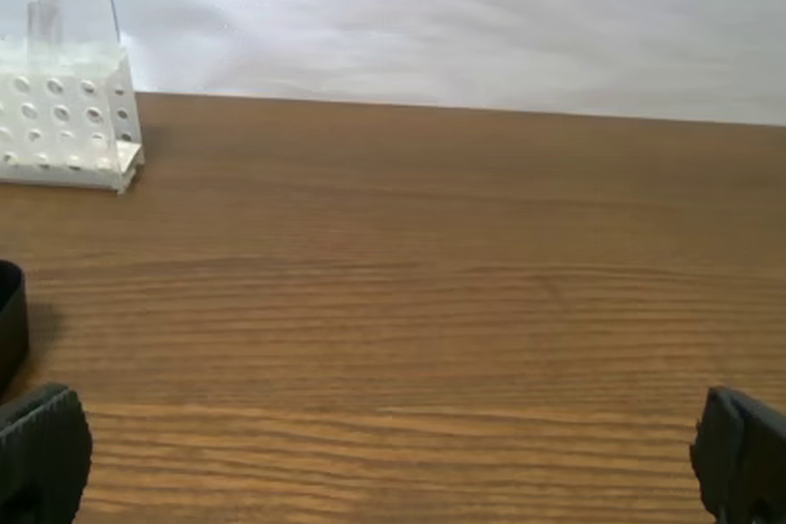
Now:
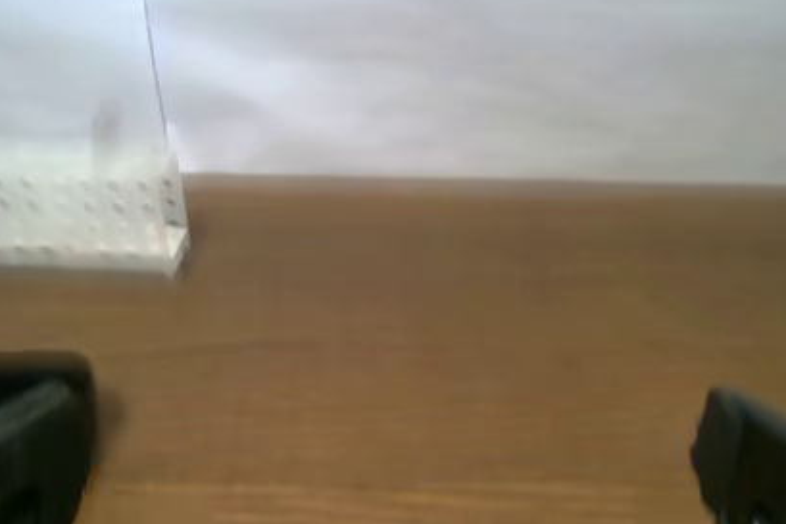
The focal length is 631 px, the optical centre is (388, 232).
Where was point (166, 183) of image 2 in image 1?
[117, 91]
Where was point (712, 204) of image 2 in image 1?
[697, 140]
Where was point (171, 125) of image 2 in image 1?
[126, 35]
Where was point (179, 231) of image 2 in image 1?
[132, 146]
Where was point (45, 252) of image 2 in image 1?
out of view
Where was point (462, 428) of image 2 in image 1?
[435, 352]
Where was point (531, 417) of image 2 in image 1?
[509, 341]
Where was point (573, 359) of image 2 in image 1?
[554, 285]
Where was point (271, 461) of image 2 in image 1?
[226, 381]
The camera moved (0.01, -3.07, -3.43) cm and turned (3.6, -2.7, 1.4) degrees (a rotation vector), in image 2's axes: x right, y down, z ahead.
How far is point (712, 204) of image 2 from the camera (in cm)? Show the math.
In image 1: (697, 140)
Lens distortion: small
Corrected for the turn = (697, 140) rotated by (-3.6, 2.7, -1.4) degrees = (730, 170)
Disparity in y = 170 - 204 = -34 px
Pixels from centre = 170 - 232 = -62 px
Depth = (focal length · move down - pixels from centre · move ahead) / disparity = (631 · (-3.07) - (-62) · (-3.43)) / (-34) = (-1937.17 - 212.66) / (-34) = -2149.83 / (-34) = 63.2 cm
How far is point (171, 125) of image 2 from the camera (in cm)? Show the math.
In image 1: (126, 35)
Lens distortion: small
Corrected for the turn = (126, 35) rotated by (-3.6, 2.7, -1.4) degrees = (160, 87)
Disparity in y = 87 - 125 = -38 px
Pixels from centre = 87 - 232 = -145 px
Depth = (focal length · move down - pixels from centre · move ahead) / disparity = (631 · (-3.07) - (-145) · (-3.43)) / (-38) = (-1937.17 - 497.35) / (-38) = -2434.52 / (-38) = 64.1 cm
